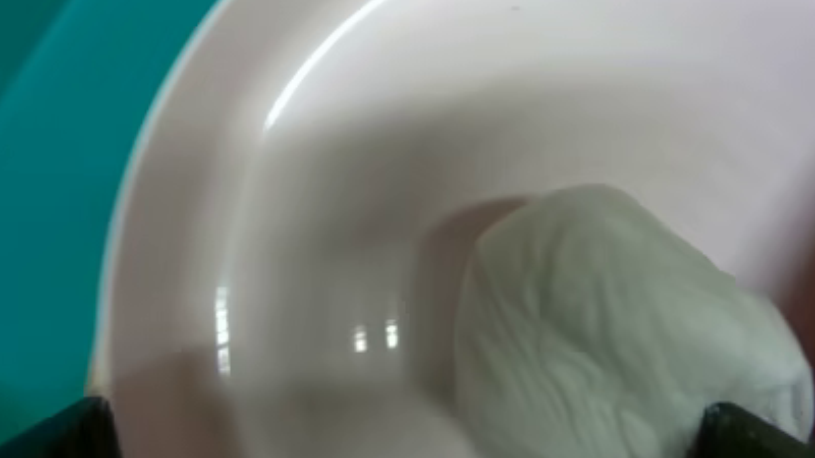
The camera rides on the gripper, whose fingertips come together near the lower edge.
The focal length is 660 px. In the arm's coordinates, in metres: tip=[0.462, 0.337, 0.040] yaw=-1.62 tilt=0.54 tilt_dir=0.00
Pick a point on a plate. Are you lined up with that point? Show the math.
Plate: at (683, 15)
Going straight down, the gripper lands at: (408, 394)
Offset right in the image ≈ 0.054 m
Offset up in the image ≈ 0.075 m
Image right, in the arm's axes = (cos(yaw), sin(yaw)) = (cos(-1.62), sin(-1.62)) = (-0.049, -0.999)
Image up, in the arm's axes = (-sin(yaw), cos(yaw)) = (0.999, -0.049)
Move = offset right · image right + offset up · image up = 0.054 · (-0.049, -0.999) + 0.075 · (0.999, -0.049) = (0.072, -0.058) m
New position = tip + move = (0.462, 0.337) + (0.072, -0.058) = (0.534, 0.279) m
Distance to move = √(0.072² + (-0.058)²) = 0.092 m
Lined up (within 0.02 m)? 0.092 ≥ 0.02, so no
